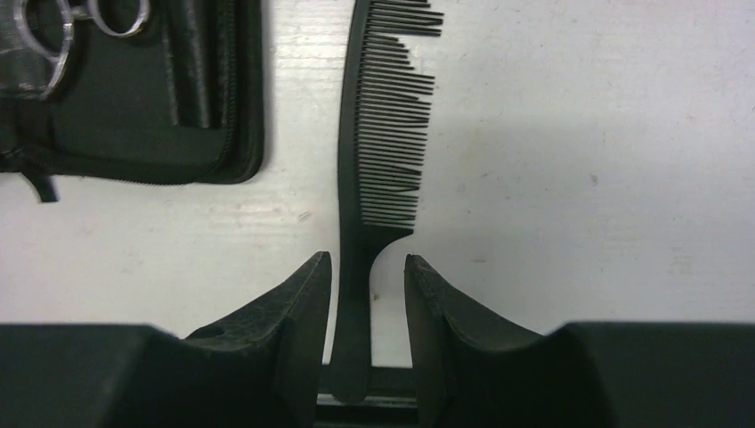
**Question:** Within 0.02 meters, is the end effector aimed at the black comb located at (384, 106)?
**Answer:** no

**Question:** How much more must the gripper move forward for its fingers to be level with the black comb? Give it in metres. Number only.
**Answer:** 0.053

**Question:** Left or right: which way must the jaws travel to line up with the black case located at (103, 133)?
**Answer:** left

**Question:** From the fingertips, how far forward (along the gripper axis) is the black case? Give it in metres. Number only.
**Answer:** 0.049

